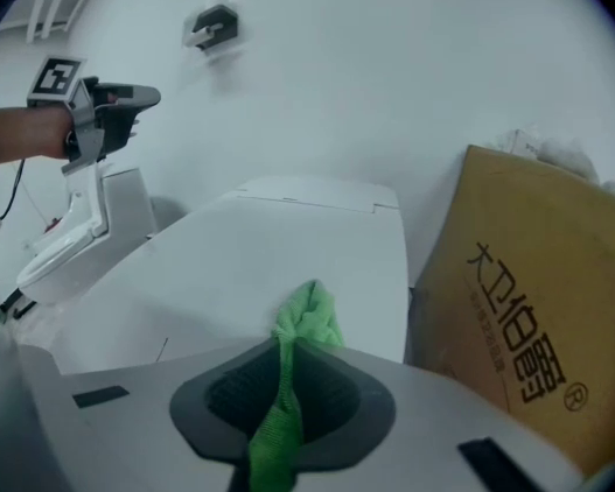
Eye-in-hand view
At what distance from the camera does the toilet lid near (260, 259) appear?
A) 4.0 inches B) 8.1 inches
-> B) 8.1 inches
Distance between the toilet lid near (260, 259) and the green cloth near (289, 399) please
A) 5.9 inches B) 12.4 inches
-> A) 5.9 inches
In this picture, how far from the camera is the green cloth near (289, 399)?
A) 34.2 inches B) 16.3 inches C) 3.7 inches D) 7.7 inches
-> C) 3.7 inches
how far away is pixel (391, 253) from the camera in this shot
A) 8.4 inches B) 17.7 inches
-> A) 8.4 inches
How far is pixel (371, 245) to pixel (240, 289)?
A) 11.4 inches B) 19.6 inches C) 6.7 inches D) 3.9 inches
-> C) 6.7 inches
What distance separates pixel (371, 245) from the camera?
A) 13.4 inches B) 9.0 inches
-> B) 9.0 inches
